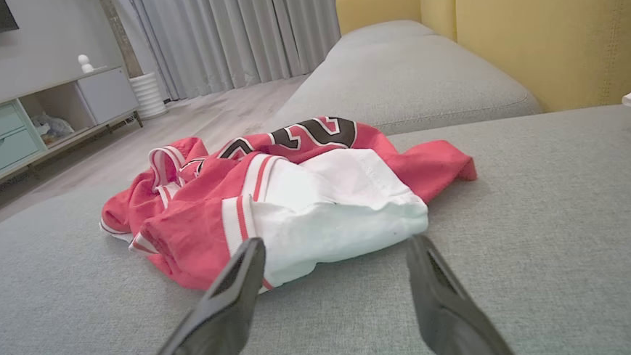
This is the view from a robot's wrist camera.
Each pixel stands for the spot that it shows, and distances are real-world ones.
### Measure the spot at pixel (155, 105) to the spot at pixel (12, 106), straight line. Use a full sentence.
As the crow flies, the spot at pixel (155, 105) to the spot at pixel (12, 106) is 137 centimeters.

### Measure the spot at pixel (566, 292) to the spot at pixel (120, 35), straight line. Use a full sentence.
As the crow flies, the spot at pixel (566, 292) to the spot at pixel (120, 35) is 378 centimeters.

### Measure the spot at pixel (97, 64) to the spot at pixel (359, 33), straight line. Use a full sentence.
As the crow flies, the spot at pixel (97, 64) to the spot at pixel (359, 33) is 227 centimeters.

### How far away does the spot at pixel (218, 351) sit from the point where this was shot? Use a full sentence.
The range from the camera to the spot at pixel (218, 351) is 7 centimeters.

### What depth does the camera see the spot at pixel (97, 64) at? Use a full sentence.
As far as I can tell, the spot at pixel (97, 64) is 321 centimeters from the camera.

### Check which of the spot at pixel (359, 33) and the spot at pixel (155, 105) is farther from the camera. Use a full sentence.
As for the spot at pixel (359, 33) and the spot at pixel (155, 105), the farther away is the spot at pixel (155, 105).

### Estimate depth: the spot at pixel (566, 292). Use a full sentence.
The distance between the lens and the spot at pixel (566, 292) is 18 centimeters.

